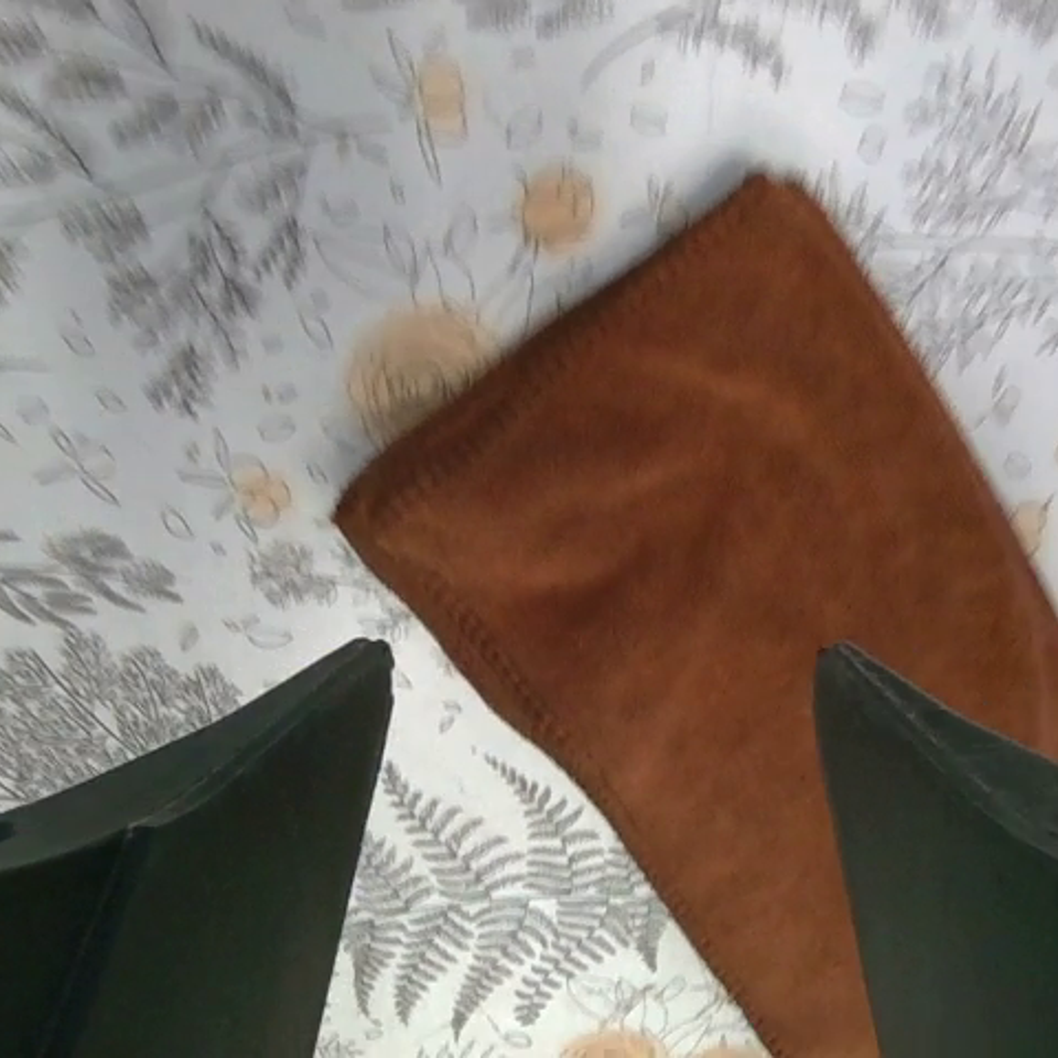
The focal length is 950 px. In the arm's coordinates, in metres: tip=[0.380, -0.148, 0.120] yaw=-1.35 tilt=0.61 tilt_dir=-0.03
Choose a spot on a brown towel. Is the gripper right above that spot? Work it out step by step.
Brown towel: pixel (686, 505)
Going straight down, the gripper lands at: (538, 502)
Error right in the picture: about 0.039 m
Error up in the picture: about -0.003 m
Picture right, in the arm's axes = (cos(yaw), sin(yaw)) = (cos(-1.35), sin(-1.35)) = (0.219, -0.976)
Picture up, in the arm's axes = (-sin(yaw), cos(yaw)) = (0.976, 0.219)
Move = error right * picture right + error up * picture up = 0.039 * (0.219, -0.976) + (-0.003) * (0.976, 0.219) = (0.006, -0.039) m
New position = tip + move = (0.380, -0.148) + (0.006, -0.039) = (0.386, -0.187) m
Distance to move = sqrt(0.006^2 + (-0.039)^2) = 0.039 m
Lined up (within 0.02 m)? 0.039 >= 0.02, so no
